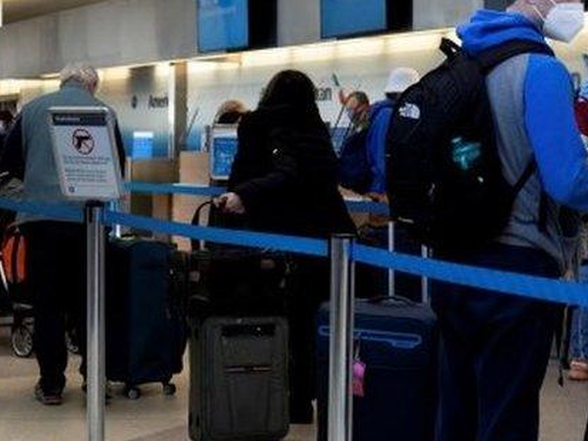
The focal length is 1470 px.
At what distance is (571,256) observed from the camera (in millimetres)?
3732

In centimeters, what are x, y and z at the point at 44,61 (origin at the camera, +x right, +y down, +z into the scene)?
(-311, -198, 1847)

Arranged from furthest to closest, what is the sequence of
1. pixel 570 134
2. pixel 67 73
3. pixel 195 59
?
1. pixel 195 59
2. pixel 67 73
3. pixel 570 134

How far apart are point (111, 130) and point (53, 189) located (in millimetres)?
1112

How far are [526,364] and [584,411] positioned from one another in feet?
10.5

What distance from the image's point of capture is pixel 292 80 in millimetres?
5877

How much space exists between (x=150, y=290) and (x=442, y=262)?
3408 mm

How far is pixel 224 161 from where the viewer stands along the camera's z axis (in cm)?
1027

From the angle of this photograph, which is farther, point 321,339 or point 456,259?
point 321,339

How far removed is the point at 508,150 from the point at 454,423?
74 centimetres

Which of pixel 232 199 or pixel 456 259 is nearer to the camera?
pixel 456 259

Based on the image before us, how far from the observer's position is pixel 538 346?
3539 mm

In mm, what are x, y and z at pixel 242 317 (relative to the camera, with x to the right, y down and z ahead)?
(-197, 376, 5662)

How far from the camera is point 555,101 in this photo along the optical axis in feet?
11.2

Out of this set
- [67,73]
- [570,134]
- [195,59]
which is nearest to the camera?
[570,134]

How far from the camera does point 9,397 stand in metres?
6.94

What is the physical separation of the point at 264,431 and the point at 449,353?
206 centimetres

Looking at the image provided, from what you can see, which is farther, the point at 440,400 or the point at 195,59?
the point at 195,59

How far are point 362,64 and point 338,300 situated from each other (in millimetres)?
8618

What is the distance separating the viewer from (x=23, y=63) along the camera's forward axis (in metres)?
19.2

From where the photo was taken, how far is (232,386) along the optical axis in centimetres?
563

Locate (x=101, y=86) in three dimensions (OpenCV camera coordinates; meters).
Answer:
(-2.26, -1.58, 17.42)

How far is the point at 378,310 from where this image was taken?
14.4 feet
